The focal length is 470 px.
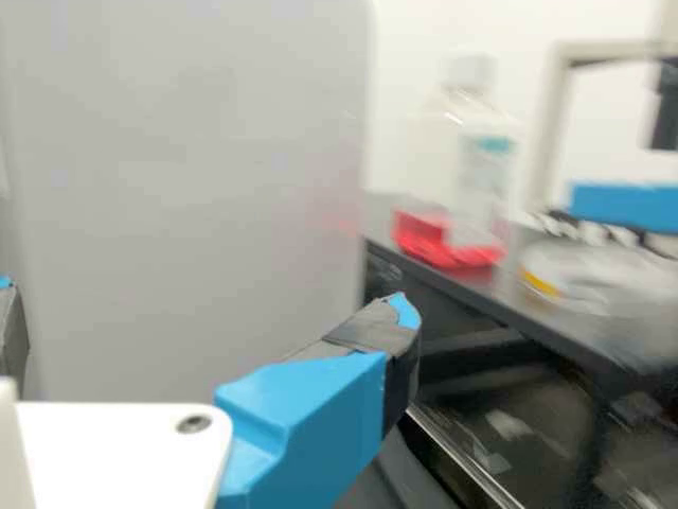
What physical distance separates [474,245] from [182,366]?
0.703 feet

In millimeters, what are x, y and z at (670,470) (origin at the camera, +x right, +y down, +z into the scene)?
(245, 157, 353)

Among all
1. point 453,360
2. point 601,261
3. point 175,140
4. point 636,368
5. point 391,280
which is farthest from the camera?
point 391,280

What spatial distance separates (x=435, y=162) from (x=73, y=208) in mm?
227

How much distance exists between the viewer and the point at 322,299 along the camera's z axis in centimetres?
35.3

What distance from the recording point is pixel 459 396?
16.90 inches

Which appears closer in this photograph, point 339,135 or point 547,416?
point 339,135

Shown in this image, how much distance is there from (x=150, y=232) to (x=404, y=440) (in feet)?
0.744

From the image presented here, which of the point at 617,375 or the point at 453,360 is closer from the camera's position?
the point at 617,375

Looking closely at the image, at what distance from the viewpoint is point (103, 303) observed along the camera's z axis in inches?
10.90

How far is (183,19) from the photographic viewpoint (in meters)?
0.262

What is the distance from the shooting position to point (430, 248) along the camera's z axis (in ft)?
1.123

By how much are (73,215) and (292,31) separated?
0.165 metres

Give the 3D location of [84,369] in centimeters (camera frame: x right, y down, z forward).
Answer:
(-14.7, 6.6, 28.0)

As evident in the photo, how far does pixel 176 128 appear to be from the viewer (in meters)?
0.273

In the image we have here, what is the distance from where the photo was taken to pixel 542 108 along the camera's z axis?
1.794 ft

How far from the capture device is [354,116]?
326 mm

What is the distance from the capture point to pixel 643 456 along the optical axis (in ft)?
1.202

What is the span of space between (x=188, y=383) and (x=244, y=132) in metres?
0.164

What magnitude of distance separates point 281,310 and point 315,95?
14.5cm

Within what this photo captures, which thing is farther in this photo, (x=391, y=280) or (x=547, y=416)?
(x=391, y=280)

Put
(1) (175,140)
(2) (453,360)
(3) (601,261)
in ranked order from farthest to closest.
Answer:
(2) (453,360) → (3) (601,261) → (1) (175,140)

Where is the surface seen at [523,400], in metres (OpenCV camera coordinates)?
(0.168, 0.129, 0.428)
